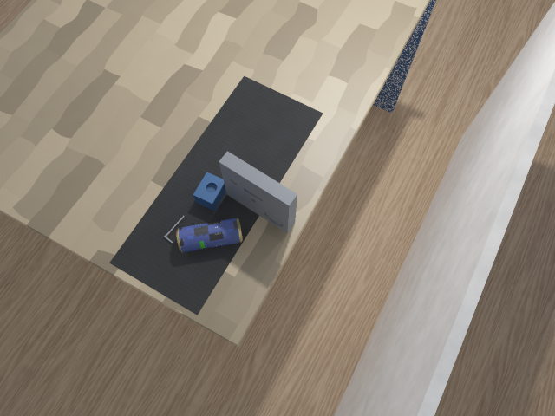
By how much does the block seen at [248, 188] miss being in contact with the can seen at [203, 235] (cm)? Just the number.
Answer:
4.1
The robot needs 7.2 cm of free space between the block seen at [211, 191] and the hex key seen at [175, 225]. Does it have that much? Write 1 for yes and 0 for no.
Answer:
0
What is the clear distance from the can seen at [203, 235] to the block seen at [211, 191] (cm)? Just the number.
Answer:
3.7
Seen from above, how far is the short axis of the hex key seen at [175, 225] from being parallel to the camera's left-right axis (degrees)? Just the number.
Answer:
38
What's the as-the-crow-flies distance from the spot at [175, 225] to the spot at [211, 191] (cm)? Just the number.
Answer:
10.8
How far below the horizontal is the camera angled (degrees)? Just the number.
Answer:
68
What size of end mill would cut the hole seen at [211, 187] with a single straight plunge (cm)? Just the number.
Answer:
2.4
